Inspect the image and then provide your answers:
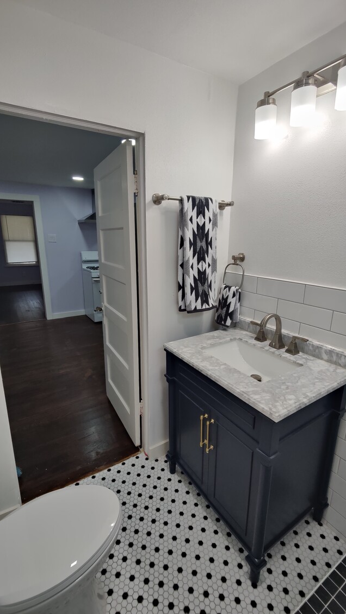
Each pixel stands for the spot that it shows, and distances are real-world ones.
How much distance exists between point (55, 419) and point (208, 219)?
6.31 ft

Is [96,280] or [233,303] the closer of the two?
[233,303]

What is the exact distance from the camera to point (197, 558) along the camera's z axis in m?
1.23

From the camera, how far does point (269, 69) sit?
4.51 feet

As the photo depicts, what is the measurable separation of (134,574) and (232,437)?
747 millimetres

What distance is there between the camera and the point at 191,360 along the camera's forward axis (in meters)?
1.26

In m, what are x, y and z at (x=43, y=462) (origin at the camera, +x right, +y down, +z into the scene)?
(-0.85, 1.02, 1.77)

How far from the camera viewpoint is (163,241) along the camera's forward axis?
4.92 feet

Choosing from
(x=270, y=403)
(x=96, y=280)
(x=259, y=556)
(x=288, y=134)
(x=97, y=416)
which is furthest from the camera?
(x=96, y=280)

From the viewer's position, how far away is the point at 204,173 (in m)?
1.56

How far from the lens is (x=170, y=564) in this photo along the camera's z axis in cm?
122

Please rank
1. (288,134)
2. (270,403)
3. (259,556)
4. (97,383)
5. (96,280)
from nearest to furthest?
(270,403)
(259,556)
(288,134)
(97,383)
(96,280)

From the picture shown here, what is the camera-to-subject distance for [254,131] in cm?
147

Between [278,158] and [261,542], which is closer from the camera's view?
[261,542]

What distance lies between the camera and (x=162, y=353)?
5.41 ft

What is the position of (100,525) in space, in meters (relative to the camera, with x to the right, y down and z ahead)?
(-0.25, 0.76, 0.95)

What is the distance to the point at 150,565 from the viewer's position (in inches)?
47.7

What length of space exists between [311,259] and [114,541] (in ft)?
4.54

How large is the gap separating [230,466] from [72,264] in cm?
437

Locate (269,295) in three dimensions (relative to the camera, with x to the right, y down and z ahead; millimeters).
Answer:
(539, -66, 1516)

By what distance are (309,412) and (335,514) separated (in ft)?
2.25

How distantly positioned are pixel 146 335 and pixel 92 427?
1.02 m

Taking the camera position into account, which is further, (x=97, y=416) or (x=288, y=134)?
(x=97, y=416)
